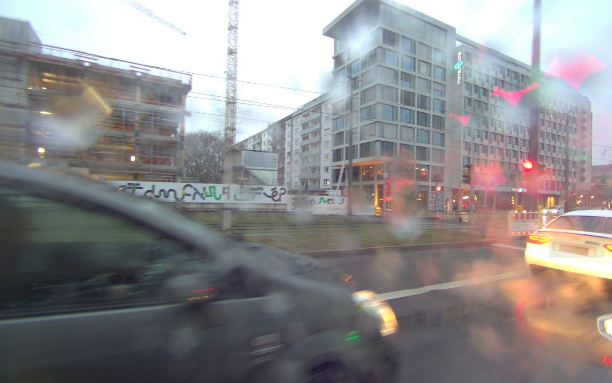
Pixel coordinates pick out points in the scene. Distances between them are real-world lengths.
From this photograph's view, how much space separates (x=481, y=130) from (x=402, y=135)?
20259 mm

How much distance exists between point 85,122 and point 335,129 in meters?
41.6

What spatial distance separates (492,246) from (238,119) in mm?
7730

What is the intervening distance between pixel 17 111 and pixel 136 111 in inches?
451

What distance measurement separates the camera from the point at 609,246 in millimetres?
4657

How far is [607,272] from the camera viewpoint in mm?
4633

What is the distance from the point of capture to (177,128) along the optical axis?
131ft

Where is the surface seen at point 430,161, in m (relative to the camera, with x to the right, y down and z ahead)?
(23.32, -5.80, 59.76)

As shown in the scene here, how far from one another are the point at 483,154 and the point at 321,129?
35.7 m

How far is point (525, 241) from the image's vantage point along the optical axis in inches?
220

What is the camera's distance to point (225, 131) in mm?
9772

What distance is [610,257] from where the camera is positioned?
15.3 feet

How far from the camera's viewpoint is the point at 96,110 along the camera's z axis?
42399mm

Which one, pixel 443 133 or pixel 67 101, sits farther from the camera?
pixel 443 133

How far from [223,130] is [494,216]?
11377 millimetres

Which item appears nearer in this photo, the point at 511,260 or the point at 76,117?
the point at 511,260

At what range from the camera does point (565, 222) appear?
5170mm

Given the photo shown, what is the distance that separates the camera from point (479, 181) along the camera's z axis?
6518cm

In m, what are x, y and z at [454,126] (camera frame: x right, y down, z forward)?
(28.69, -12.57, 61.53)

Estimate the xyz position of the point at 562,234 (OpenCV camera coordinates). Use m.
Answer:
(4.16, 0.64, 5.14)

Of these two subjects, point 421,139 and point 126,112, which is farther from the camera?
point 421,139

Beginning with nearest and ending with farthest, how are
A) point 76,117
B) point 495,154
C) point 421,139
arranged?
point 76,117 < point 421,139 < point 495,154

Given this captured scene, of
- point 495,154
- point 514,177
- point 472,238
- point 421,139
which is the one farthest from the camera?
point 495,154
